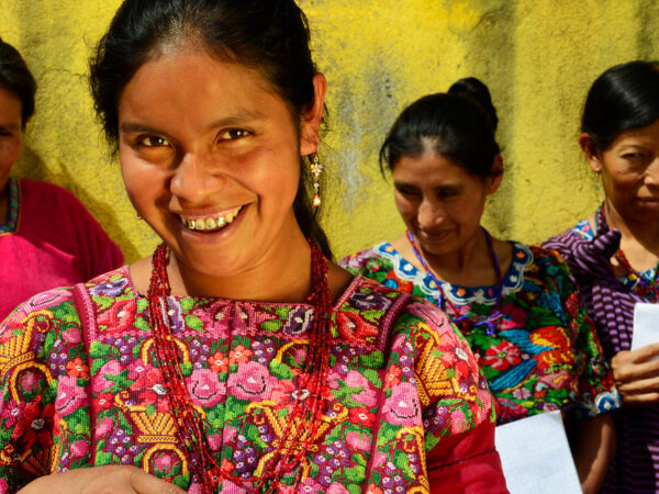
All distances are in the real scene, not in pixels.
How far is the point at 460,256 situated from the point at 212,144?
2.12 m

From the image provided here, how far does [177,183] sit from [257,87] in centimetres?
16

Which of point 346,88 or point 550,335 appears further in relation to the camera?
point 346,88

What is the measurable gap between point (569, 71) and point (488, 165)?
0.93 metres

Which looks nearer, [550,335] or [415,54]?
[550,335]

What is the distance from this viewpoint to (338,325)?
154 centimetres

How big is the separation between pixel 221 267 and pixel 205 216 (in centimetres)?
7

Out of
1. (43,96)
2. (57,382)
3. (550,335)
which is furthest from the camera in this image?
(43,96)

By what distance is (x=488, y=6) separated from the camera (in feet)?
13.7

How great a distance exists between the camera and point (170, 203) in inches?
57.3

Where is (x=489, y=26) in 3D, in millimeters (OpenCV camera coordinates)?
(557, -772, 4173)

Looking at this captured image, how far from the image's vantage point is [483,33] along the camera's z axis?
13.7ft

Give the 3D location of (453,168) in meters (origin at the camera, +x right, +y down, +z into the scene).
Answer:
(0.35, -0.22, 3.39)

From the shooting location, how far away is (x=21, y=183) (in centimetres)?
380

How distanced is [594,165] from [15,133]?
1.84 meters

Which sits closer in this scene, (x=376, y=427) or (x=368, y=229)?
(x=376, y=427)

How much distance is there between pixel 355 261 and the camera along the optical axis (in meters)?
3.63

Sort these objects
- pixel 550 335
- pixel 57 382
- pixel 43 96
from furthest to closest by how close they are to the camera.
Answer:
pixel 43 96, pixel 550 335, pixel 57 382

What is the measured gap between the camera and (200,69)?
4.72ft

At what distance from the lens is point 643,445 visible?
139 inches

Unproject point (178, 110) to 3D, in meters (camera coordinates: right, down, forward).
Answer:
(-0.19, -0.17, 1.44)

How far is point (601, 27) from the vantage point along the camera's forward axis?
13.9 feet

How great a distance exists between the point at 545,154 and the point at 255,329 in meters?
2.90
